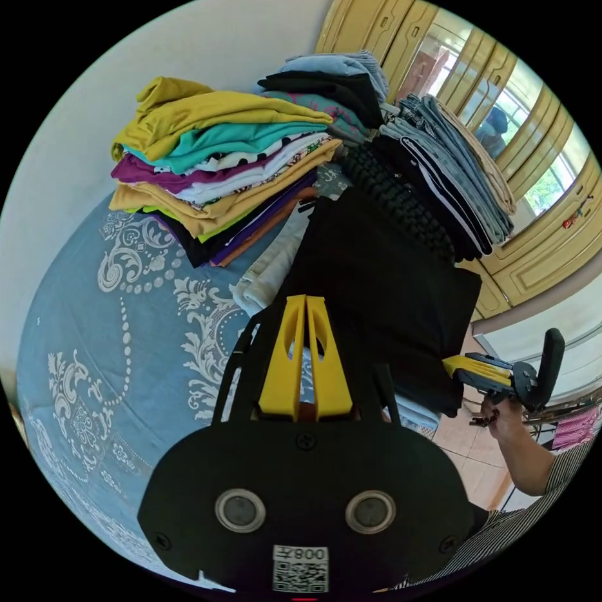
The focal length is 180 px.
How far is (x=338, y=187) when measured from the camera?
47.8 cm

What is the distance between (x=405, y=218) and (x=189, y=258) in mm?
529

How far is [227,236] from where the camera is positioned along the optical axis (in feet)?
0.958

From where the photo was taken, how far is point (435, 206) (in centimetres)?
38.0

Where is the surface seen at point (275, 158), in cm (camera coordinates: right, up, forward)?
(-4.7, 25.5, 26.5)

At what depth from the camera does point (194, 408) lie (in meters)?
0.245

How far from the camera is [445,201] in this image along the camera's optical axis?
1.147ft

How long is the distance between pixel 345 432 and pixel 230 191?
0.288m

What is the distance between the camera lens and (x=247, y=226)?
323mm

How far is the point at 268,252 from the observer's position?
0.327m

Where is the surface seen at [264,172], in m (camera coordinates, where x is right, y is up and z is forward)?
(-0.063, 0.218, 0.261)

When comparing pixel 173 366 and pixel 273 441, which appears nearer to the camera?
pixel 273 441

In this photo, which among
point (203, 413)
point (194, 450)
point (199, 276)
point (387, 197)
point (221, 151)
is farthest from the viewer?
point (387, 197)

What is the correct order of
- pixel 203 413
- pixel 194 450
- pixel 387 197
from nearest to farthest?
1. pixel 194 450
2. pixel 203 413
3. pixel 387 197

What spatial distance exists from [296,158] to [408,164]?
33.0cm

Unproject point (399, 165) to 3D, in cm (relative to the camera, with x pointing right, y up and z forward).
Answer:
(27.6, 38.8, 38.5)

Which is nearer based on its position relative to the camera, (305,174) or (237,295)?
(237,295)

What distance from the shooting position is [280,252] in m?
0.309

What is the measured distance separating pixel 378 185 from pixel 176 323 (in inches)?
24.08

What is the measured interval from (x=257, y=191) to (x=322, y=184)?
0.980 ft

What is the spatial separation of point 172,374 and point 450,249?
2.307 feet

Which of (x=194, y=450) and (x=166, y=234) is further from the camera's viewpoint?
(x=166, y=234)

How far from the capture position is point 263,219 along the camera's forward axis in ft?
1.117
